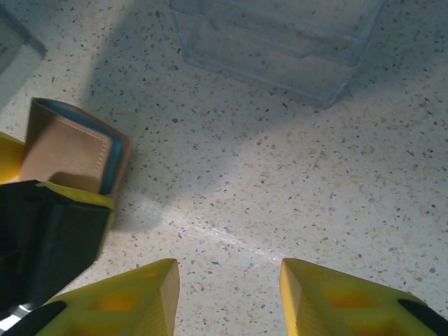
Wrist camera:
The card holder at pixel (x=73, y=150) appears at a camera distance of 0.17 meters.
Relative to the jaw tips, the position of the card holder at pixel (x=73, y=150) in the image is higher.
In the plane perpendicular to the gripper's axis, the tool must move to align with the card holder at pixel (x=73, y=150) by 0.10 meters to the left and 0.01 meters up.
